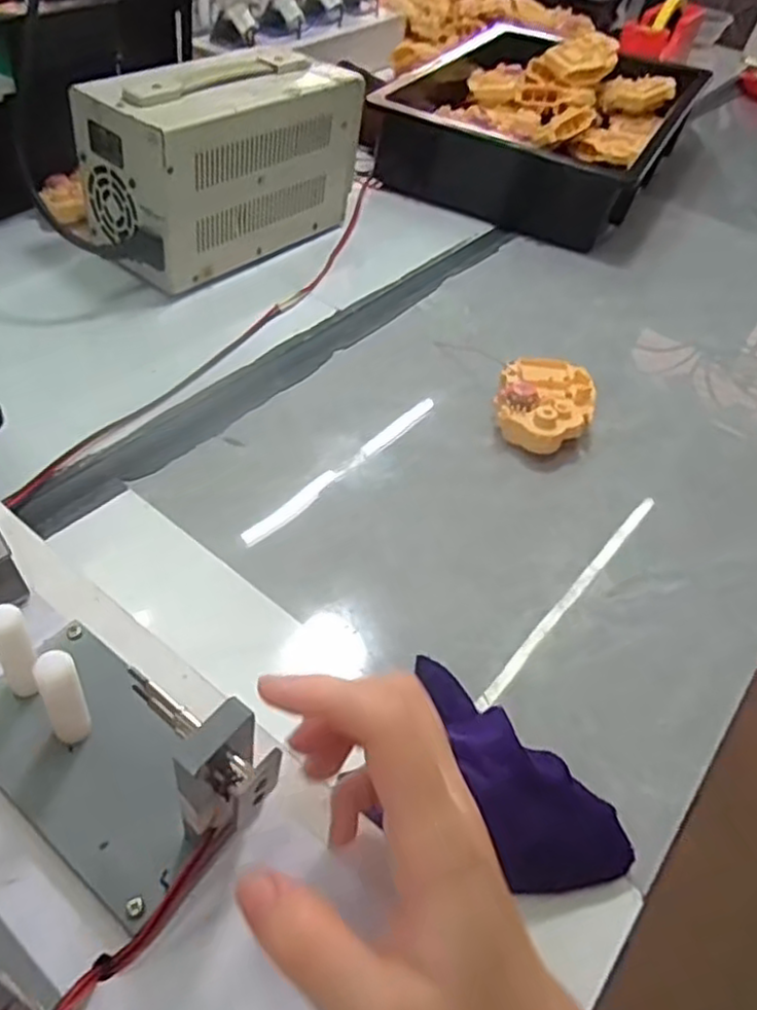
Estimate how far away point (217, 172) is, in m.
0.624
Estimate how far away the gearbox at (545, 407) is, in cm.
56.0
